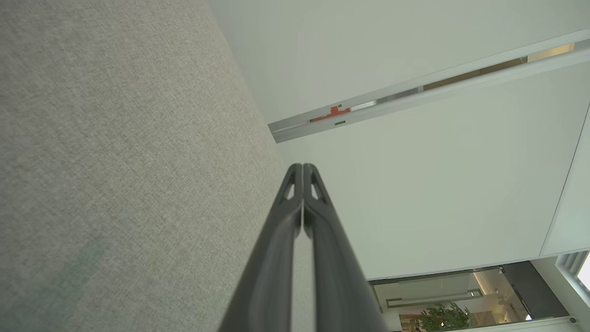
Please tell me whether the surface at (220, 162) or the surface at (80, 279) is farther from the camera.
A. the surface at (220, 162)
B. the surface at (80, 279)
A

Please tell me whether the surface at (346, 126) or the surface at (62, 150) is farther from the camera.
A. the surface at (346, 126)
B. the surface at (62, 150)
A

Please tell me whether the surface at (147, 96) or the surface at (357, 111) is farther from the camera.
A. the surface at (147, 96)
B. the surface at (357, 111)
B

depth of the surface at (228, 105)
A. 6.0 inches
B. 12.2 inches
B

